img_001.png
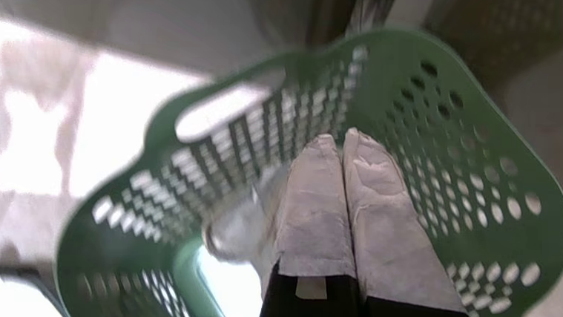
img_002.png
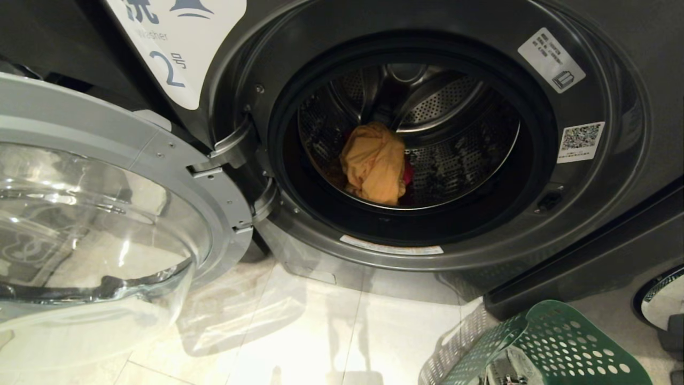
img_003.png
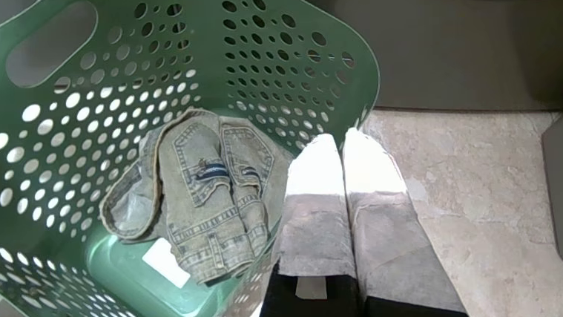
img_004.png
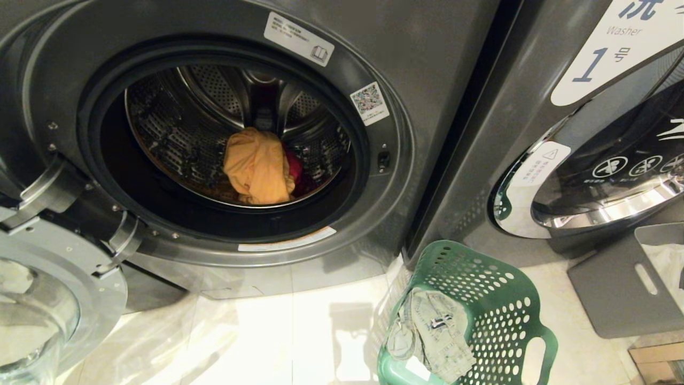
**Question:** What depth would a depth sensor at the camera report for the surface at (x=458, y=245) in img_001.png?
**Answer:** 21.0 in from the camera.

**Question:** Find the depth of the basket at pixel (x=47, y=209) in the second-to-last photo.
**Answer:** 22.2 in, roughly.

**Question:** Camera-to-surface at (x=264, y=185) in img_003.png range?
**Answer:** Close to 26.6 in.

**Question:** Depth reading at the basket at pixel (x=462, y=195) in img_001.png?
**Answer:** About 20.0 in from the camera.

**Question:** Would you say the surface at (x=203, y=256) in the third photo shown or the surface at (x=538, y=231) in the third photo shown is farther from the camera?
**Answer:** The surface at (x=538, y=231) in the third photo shown is deeper.

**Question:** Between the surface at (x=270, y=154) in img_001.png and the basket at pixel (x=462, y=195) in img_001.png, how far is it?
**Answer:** I'd say 8.6 in.

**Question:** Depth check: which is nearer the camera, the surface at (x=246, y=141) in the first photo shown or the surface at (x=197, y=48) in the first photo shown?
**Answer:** Looks like the surface at (x=246, y=141) in the first photo shown.

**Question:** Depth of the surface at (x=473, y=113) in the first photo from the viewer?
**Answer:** I'd say 16.8 in.

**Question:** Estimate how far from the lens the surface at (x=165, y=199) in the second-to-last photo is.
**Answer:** 24.9 in, roughly.

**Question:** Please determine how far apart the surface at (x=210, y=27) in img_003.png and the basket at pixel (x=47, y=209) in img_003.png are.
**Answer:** Around 11.3 in.

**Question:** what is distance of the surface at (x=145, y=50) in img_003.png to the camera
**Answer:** Roughly 22.0 in from the viewpoint.

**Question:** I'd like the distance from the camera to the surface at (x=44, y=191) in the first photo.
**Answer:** That's 26.6 in.

